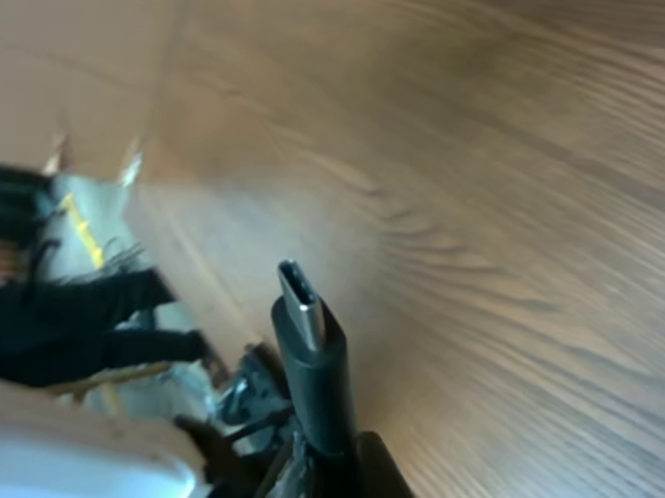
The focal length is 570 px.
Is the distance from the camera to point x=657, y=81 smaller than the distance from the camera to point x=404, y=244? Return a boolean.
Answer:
True
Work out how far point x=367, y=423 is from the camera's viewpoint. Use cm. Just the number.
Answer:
47.1
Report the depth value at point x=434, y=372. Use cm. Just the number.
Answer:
42.6
